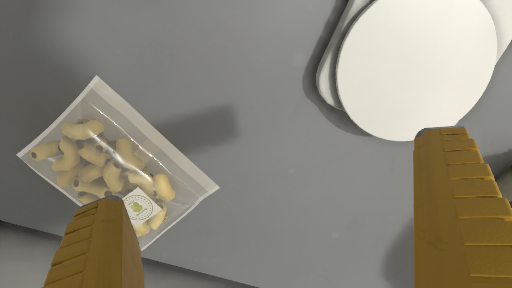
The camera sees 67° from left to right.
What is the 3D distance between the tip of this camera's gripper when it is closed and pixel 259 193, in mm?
204

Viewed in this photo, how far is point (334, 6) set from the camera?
0.988ft

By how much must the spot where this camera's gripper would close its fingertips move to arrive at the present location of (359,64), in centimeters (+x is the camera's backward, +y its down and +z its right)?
(-12.1, -7.9, 7.1)

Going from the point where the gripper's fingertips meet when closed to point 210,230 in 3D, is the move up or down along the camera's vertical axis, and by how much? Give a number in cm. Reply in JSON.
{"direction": "down", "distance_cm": 6.5}

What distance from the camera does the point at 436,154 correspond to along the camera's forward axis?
0.129 metres

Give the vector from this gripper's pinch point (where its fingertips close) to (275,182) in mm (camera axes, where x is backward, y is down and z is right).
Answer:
(-199, 15, 12)

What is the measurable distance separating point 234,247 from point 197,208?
60 millimetres

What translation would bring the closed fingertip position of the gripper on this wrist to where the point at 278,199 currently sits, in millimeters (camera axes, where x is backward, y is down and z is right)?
(-207, 33, 16)

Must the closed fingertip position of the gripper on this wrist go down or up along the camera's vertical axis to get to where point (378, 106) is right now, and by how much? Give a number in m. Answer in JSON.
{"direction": "up", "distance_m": 0.050}

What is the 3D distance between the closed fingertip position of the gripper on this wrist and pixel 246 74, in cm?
17.2

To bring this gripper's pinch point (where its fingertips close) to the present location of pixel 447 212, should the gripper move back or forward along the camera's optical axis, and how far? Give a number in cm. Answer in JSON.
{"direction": "back", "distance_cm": 7.1}

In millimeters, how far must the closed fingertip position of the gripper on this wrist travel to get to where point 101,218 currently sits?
67

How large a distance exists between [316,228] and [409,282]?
13.4 cm

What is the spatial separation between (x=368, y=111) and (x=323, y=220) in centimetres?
13.3

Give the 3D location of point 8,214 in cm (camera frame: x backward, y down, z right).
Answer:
(-36.3, 6.6, -23.1)

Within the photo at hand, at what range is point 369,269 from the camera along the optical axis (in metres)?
0.419

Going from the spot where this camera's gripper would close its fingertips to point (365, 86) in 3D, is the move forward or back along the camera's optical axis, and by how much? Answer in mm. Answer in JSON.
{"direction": "forward", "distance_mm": 128}

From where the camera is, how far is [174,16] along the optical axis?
0.297m

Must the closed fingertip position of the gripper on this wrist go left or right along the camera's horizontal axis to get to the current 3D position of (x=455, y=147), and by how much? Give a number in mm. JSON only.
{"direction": "right", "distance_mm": 60}

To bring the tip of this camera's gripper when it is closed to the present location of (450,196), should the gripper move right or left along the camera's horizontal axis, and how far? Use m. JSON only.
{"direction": "right", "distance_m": 0.045}
